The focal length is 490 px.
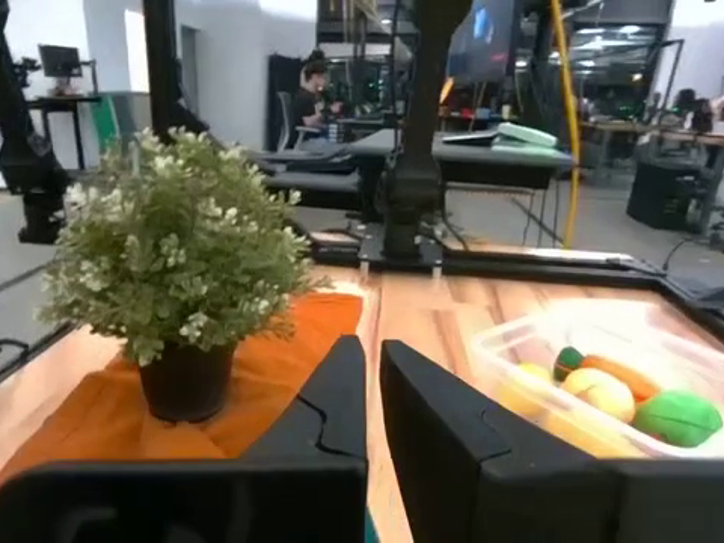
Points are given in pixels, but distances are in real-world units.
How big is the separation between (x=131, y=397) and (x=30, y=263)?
307.6cm

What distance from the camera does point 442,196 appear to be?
2.389 ft

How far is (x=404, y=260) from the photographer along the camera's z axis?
754 millimetres

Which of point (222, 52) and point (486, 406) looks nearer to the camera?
point (486, 406)

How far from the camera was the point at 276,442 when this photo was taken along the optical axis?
62 mm

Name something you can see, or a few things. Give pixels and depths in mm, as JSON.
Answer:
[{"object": "potted plant", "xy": [175, 264], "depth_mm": 282}]

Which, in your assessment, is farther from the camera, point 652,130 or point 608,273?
point 652,130

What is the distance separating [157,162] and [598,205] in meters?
5.428

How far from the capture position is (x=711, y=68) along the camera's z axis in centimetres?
479.2

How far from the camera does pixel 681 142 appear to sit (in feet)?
14.711

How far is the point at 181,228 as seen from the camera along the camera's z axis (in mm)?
294

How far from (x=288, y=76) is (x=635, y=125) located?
3375 millimetres

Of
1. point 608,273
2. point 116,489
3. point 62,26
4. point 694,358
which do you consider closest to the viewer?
point 116,489

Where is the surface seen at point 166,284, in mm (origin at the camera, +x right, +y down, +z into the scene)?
(-118, 8, 287)

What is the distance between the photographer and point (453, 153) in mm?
1050

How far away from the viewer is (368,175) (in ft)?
3.510

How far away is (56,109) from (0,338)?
5.280 meters

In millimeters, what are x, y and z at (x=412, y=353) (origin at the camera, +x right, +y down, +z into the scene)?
(10, 16, 98)
